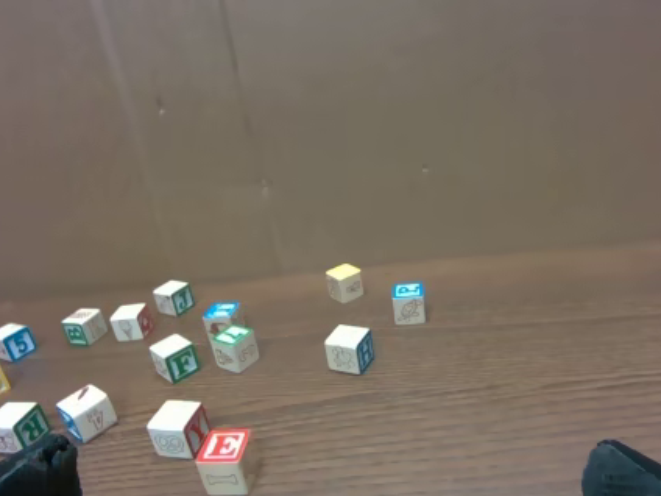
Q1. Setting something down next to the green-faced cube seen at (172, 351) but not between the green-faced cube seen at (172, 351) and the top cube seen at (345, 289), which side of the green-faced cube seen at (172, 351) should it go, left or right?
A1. left

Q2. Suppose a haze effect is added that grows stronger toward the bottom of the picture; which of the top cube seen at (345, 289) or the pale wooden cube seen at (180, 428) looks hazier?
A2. the pale wooden cube

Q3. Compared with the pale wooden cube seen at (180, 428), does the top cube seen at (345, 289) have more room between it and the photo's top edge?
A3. no

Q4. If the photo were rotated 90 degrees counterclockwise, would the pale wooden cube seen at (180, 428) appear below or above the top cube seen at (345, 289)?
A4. below

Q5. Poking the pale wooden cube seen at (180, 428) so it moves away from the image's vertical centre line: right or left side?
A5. right

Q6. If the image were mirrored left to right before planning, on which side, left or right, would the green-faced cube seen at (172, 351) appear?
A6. right

